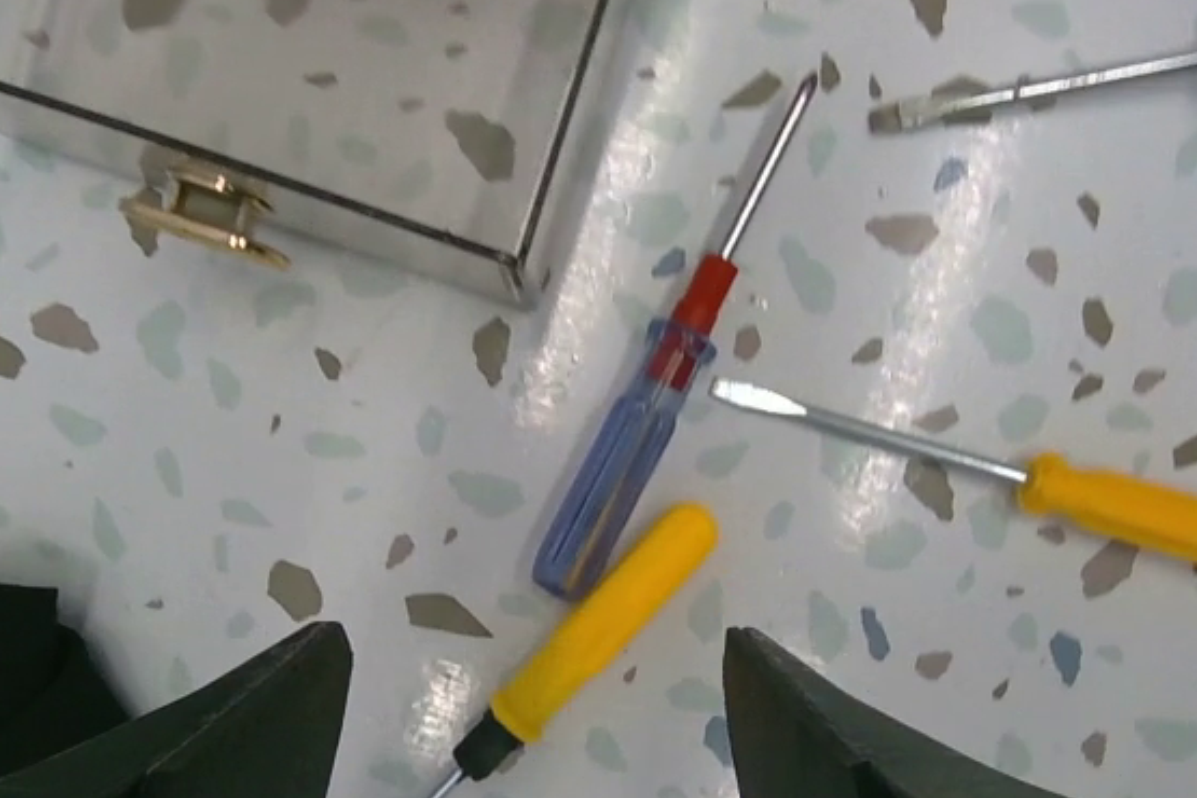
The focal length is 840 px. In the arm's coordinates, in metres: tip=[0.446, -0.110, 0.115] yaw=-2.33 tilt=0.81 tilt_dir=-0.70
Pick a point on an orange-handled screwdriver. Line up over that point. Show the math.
Orange-handled screwdriver: pixel (1139, 512)
Going straight down, the gripper lands at: (566, 582)
Error right in the picture ≈ 0.159 m
Error up in the picture ≈ 0.021 m
Picture right, in the arm's axes = (cos(yaw), sin(yaw)) = (cos(-2.33), sin(-2.33)) = (-0.688, -0.725)
Picture up, in the arm's axes = (-sin(yaw), cos(yaw)) = (0.725, -0.688)
Move = error right × picture right + error up × picture up = 0.159 × (-0.688, -0.725) + 0.021 × (0.725, -0.688) = (-0.094, -0.130) m
Target = tip + move = (0.446, -0.110) + (-0.094, -0.130) = (0.352, -0.240) m
Length of the move = √((-0.094)² + (-0.130)²) = 0.160 m
Lined up already (within 0.02 m)? 0.160 ≥ 0.02, so no
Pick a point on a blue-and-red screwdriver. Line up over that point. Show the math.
Blue-and-red screwdriver: pixel (622, 469)
Going straight down, the gripper lands at: (566, 582)
Error right in the picture ≈ 0.015 m
Error up in the picture ≈ 0.032 m
Picture right, in the arm's axes = (cos(yaw), sin(yaw)) = (cos(-2.33), sin(-2.33)) = (-0.688, -0.725)
Picture up, in the arm's axes = (-sin(yaw), cos(yaw)) = (0.725, -0.688)
Move = error right × picture right + error up × picture up = 0.015 × (-0.688, -0.725) + 0.032 × (0.725, -0.688) = (0.013, -0.033) m
Target = tip + move = (0.446, -0.110) + (0.013, -0.033) = (0.459, -0.143) m
Length of the move = √(0.013² + (-0.033)²) = 0.035 m
Lined up already (within 0.02 m)? 0.035 ≥ 0.02, so no
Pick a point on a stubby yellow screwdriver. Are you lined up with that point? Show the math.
Stubby yellow screwdriver: pixel (600, 620)
Going straight down, the gripper lands at: (566, 582)
Error right in the picture ≈ 0.009 m
Error up in the picture ≈ -0.009 m
Picture right, in the arm's axes = (cos(yaw), sin(yaw)) = (cos(-2.33), sin(-2.33)) = (-0.688, -0.725)
Picture up, in the arm's axes = (-sin(yaw), cos(yaw)) = (0.725, -0.688)
Move = error right × picture right + error up × picture up = 0.009 × (-0.688, -0.725) + (-0.009) × (0.725, -0.688) = (-0.013, 0.000) m
Target = tip + move = (0.446, -0.110) + (-0.013, 0.000) = (0.433, -0.110) m
Length of the move = √((-0.013)² + 0.000²) = 0.013 m
Lined up (within 0.02 m)? 0.013 < 0.02, so yes
